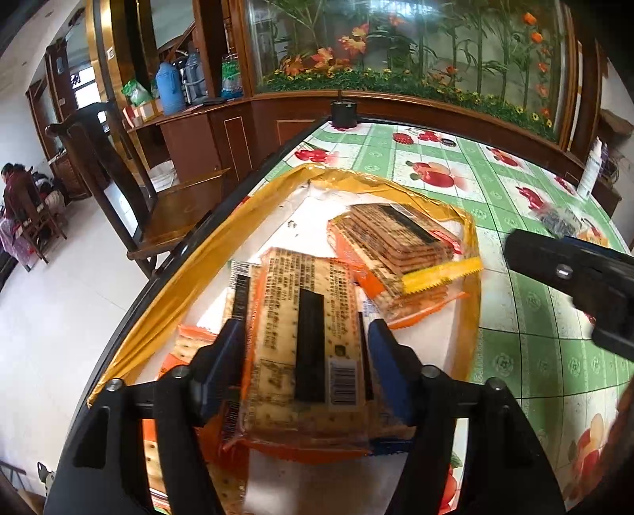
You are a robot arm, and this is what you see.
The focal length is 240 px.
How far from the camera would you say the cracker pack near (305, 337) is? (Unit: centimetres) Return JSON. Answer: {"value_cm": 10}
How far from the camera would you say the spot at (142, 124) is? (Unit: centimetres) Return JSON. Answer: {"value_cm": 118}
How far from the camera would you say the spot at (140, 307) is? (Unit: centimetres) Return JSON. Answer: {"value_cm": 18}
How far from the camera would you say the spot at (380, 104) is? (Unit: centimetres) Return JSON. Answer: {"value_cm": 94}
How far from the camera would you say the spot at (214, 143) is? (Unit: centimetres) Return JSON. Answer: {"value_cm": 117}
